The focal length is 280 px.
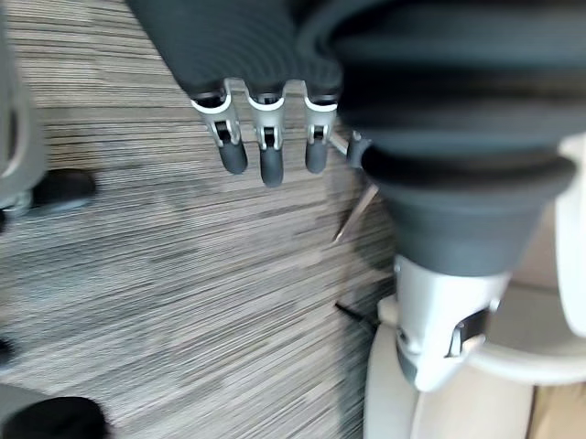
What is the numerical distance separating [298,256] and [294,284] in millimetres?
81

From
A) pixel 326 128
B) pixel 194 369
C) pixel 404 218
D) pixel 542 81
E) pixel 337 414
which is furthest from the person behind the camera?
pixel 337 414

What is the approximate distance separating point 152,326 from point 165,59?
60.2 cm

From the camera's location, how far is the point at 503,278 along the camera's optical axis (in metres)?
0.062

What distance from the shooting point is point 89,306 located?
0.488 metres

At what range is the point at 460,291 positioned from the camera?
0.065 m

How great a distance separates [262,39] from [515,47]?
0.049 metres

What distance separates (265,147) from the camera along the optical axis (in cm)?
15.6

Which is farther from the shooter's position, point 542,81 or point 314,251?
point 314,251

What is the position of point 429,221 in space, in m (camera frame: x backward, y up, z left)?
(-0.060, 0.001, -0.028)

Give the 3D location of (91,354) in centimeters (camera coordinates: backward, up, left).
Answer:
(-49.3, -23.2, 38.2)

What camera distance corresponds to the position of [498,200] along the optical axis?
5.3 centimetres

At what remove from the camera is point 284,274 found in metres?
0.750

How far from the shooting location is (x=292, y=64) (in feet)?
0.218

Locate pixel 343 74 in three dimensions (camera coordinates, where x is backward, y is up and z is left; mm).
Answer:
(-58, 32, -9)

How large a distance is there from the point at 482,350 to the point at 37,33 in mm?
909

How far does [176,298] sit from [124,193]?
0.234m

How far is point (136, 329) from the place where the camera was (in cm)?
53.7

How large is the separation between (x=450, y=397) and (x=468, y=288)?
2.028 ft

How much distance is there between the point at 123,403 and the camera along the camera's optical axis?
0.529 meters

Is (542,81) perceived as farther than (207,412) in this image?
No

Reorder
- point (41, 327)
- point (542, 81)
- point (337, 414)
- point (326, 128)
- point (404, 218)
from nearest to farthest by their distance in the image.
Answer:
point (542, 81) → point (404, 218) → point (326, 128) → point (41, 327) → point (337, 414)

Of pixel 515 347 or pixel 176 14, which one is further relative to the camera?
pixel 515 347
